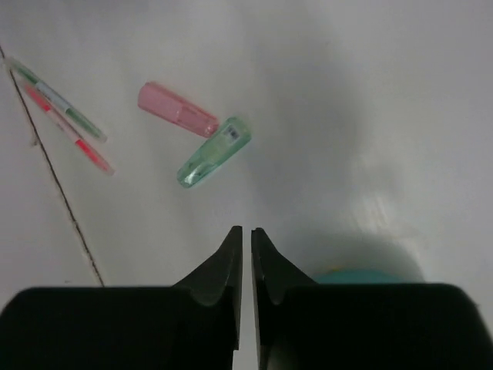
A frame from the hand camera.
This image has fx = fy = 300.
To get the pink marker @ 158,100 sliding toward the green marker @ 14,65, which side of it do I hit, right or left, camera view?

Right

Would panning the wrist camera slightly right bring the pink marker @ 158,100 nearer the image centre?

No

